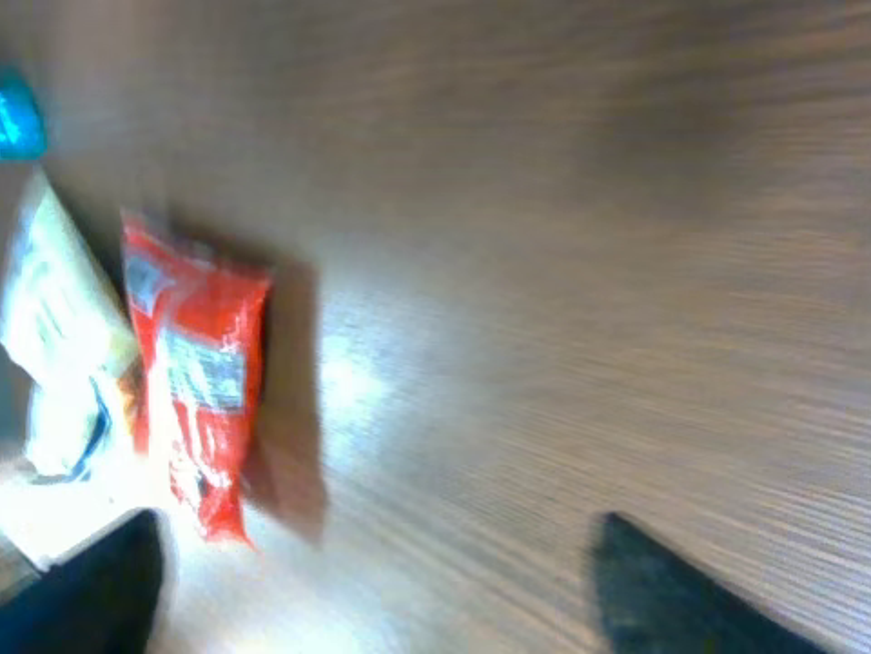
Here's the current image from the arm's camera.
Laterally, the pale yellow flat pouch near column 53, row 346 lies away from the gripper tips by 20.4 centimetres to the left.
The sideways correction needed to align the end effector with the red crinkly plastic snack packet near column 193, row 391 is 8.1 centimetres to the left.
In this image, the depth of the red crinkly plastic snack packet near column 193, row 391 is roughly 25.9 centimetres.
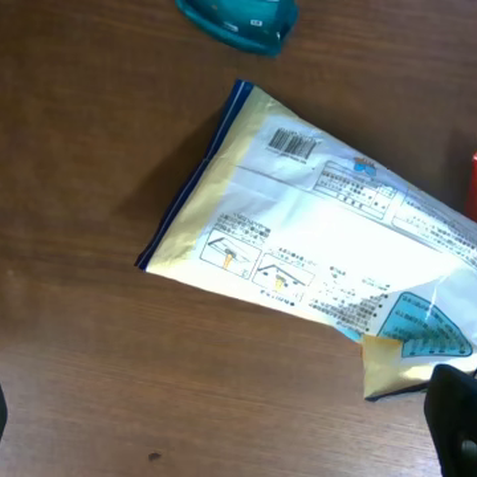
Laterally, the cream printed packet near column 323, row 237 lies away from the gripper tips by 5.9 centimetres to the right.
In this image, the depth of the cream printed packet near column 323, row 237 is roughly 23.9 centimetres.
